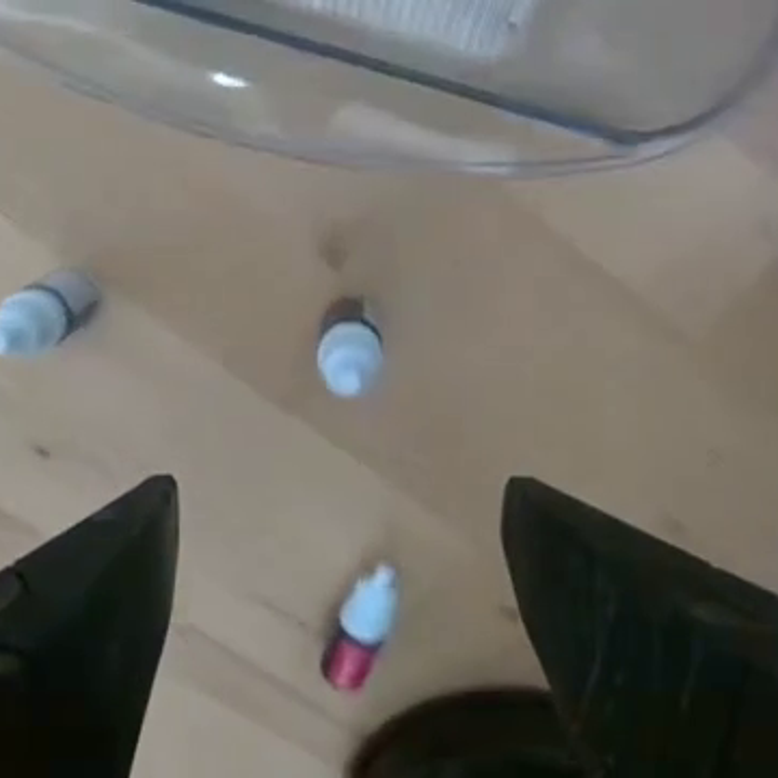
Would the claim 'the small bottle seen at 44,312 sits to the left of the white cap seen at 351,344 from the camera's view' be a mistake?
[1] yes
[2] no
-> [2]
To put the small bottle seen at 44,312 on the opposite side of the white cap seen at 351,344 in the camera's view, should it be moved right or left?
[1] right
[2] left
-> [1]
